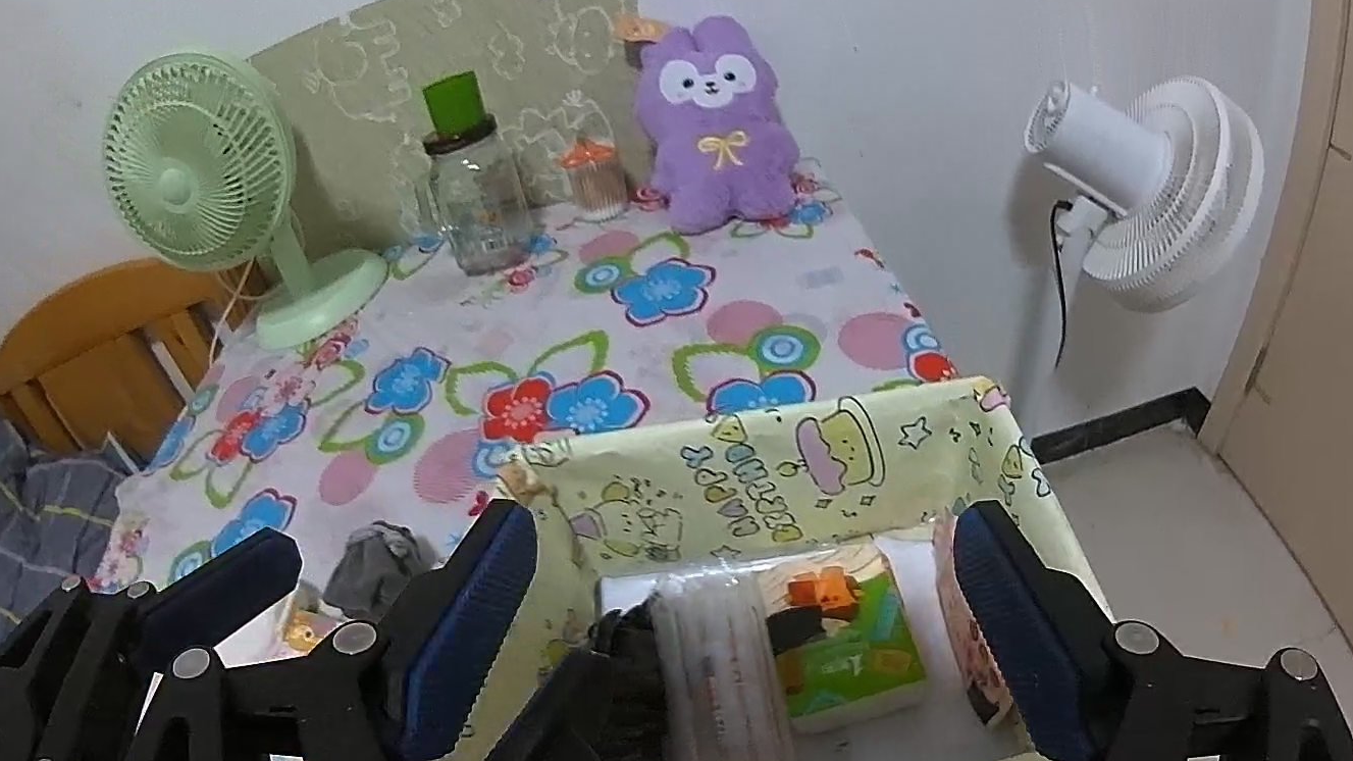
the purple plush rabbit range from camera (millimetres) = 546
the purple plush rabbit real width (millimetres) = 121
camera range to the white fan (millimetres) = 544
